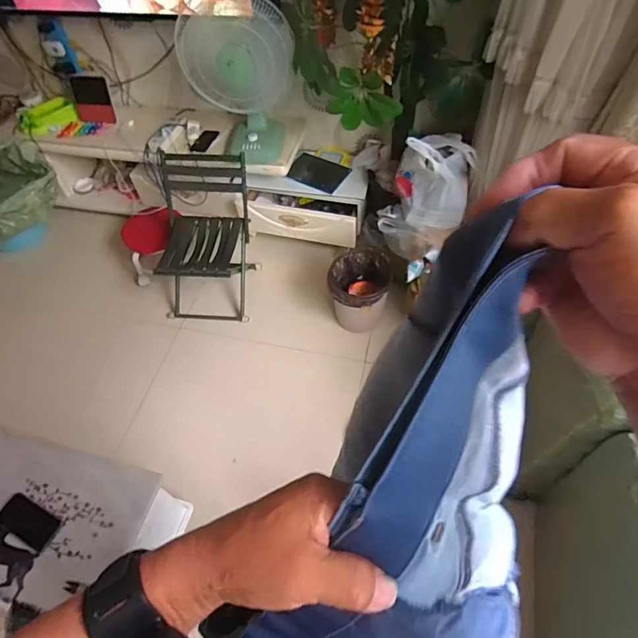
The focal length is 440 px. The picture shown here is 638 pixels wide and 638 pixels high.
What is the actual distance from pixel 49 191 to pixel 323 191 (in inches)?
52.60

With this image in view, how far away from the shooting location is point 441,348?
8.74 inches

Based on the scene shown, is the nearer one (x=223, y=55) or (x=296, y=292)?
(x=223, y=55)

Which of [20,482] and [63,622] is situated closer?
[63,622]

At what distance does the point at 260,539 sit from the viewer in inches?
10.42

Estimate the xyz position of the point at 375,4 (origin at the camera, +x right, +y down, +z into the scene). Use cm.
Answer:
(16.4, -92.1, 125.7)

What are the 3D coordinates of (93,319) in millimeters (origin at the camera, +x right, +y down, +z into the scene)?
(-1063, 2, 2054)

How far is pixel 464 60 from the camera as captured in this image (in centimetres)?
140.8

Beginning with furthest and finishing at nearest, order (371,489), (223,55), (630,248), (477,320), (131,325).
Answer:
(131,325)
(223,55)
(371,489)
(477,320)
(630,248)

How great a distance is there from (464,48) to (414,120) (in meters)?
0.419

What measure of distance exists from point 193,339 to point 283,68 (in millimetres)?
1132

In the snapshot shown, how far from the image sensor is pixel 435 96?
1447 mm

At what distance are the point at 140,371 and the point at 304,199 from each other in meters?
1.100

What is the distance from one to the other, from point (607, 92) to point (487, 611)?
4.656 feet

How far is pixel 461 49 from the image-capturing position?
1.382 meters

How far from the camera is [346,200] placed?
1.968 metres

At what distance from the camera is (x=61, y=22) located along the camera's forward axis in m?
1.876

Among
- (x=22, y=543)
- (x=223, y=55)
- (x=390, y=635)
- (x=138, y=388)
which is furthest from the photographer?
(x=138, y=388)

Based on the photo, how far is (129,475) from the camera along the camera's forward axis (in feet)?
3.750

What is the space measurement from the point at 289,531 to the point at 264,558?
0.020 metres

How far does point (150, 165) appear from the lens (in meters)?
2.013

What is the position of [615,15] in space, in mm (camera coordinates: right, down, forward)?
(700, -717, 1016)
